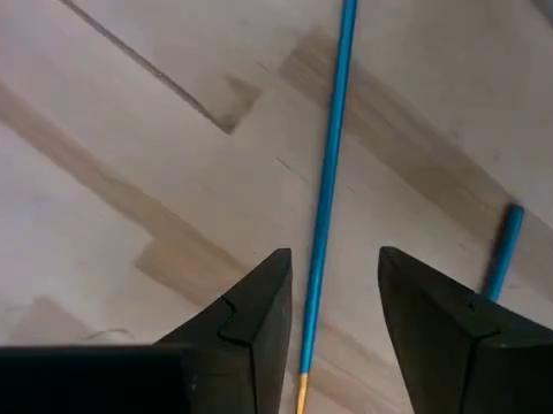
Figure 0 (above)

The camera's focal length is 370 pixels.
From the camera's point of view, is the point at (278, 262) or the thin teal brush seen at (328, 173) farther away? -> The thin teal brush seen at (328, 173) lies farther out.
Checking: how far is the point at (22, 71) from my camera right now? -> Approximately 12.4cm.
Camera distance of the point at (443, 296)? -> It's roughly 7.4cm from the lens.
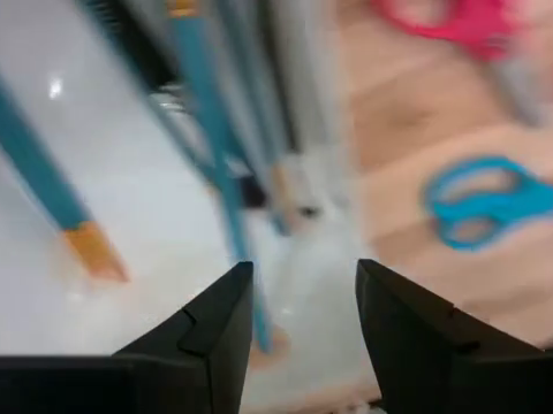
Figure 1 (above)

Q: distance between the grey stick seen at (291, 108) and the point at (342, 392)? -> approx 25.8cm
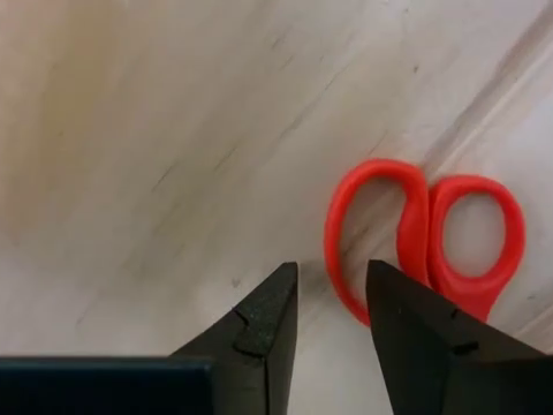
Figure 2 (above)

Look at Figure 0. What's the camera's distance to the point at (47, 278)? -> Estimated at 14.0cm.
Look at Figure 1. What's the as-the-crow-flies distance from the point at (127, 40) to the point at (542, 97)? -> Around 18.1cm, point to point.
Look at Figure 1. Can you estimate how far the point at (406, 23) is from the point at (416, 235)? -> Estimated: 11.7cm.
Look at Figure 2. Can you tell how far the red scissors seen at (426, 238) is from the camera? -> Around 10.3cm.
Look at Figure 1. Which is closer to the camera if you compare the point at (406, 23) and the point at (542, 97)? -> That would be the point at (406, 23).
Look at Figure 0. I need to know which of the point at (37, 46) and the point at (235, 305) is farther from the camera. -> The point at (37, 46) is further.
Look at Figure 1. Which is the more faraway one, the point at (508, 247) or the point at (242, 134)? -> The point at (508, 247) is the farther one.
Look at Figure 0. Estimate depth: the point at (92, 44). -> Around 12.0cm.
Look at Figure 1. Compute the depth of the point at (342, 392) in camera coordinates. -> 31.4cm or so.
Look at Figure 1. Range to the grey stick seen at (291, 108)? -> I'd estimate 15.8cm.
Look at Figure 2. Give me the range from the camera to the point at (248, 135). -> The camera is 10.2cm from the point at (248, 135).
